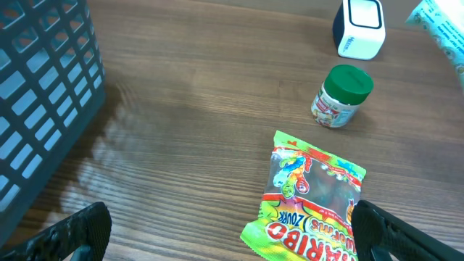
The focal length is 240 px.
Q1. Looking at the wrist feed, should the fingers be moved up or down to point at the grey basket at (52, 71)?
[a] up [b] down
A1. a

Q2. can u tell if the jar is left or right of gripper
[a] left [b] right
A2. b

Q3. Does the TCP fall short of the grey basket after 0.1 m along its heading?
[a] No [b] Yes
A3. b

